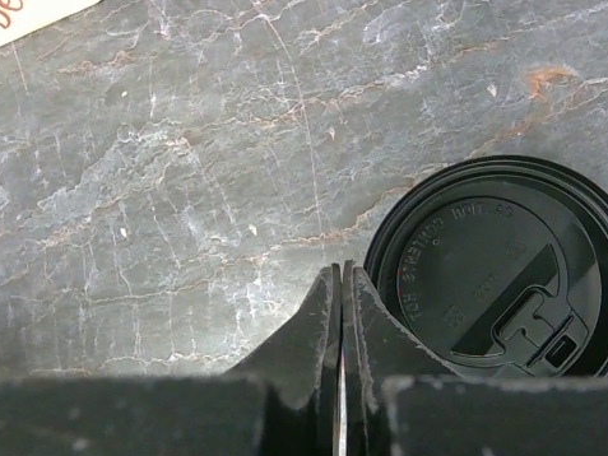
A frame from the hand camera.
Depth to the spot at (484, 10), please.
0.232 m.

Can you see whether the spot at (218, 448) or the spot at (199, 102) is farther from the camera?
The spot at (199, 102).

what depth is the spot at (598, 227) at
0.163 m.

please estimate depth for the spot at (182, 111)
0.284 m.

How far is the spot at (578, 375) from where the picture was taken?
0.160 m.

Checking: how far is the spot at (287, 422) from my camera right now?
0.044 m.

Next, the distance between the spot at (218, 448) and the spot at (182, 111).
0.268 m.

